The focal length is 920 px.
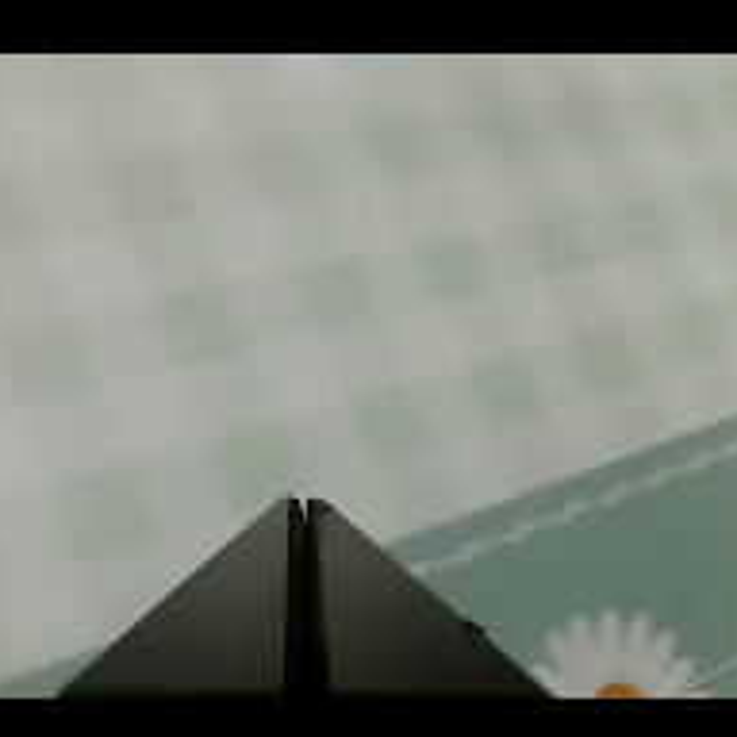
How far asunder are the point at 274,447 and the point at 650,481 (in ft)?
0.787

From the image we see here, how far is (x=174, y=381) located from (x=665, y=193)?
14.56 inches

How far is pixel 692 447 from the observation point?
58.4 centimetres

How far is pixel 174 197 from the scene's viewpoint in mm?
480

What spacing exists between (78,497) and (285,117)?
249 mm

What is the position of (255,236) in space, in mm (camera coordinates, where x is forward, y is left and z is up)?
(495, 61, 71)

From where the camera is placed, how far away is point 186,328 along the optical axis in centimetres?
46.0

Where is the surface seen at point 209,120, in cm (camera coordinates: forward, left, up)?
(50.5, 8.7, 13.6)

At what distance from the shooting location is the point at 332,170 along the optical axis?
531 mm

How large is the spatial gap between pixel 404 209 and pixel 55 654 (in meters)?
0.309

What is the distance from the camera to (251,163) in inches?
20.01

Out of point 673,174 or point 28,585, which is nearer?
point 28,585

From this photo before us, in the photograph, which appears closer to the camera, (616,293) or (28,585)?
(28,585)

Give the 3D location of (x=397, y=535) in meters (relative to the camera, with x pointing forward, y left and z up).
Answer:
(0.476, -0.015, -0.086)

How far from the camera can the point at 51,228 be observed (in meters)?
0.445

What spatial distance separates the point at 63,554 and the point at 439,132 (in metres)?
0.338

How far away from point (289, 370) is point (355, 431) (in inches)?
1.85

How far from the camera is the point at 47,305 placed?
17.02 inches

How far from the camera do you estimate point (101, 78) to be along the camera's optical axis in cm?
48.3

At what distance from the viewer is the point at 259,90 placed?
1.727 ft
